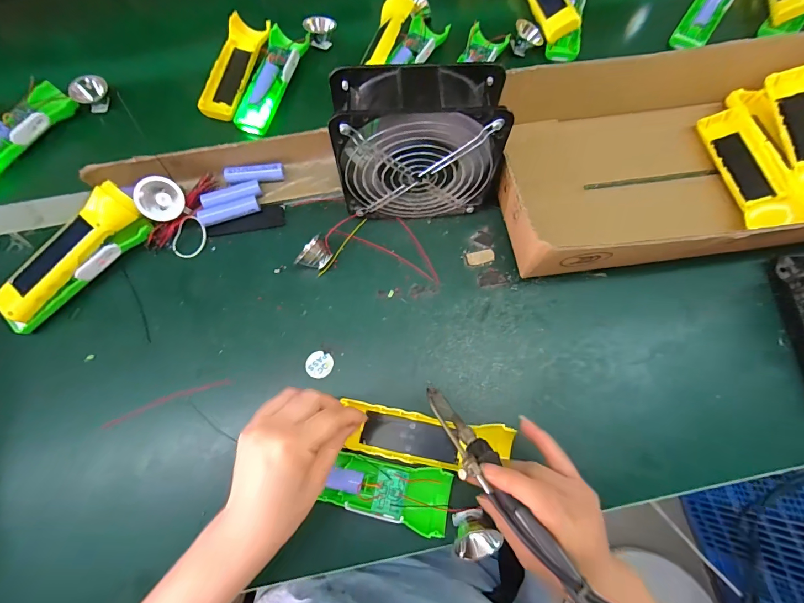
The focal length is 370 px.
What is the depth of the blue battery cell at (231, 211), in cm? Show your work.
Edge pixels: (197, 220), (258, 202)
Real size: about 7.1 cm
Apparent size = sqrt((258 - 197)^2 + (220 - 202)^2) = 64 px
Distance = focal length * real size / apparent size = 370 * 7.1 / 64 = 41.0 cm
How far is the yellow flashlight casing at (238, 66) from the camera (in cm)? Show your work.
Edge pixels: (248, 25), (213, 119)
Real size: about 13.4 cm
Apparent size = sqrt((248 - 213)^2 + (119 - 25)^2) = 100 px
Distance = focal length * real size / apparent size = 370 * 13.4 / 100 = 49.6 cm
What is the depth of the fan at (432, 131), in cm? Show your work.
Edge pixels: (329, 123), (513, 123)
Real size: about 18.0 cm
Apparent size = 513 - 329 = 184 px
Distance = focal length * real size / apparent size = 370 * 18.0 / 184 = 36.2 cm
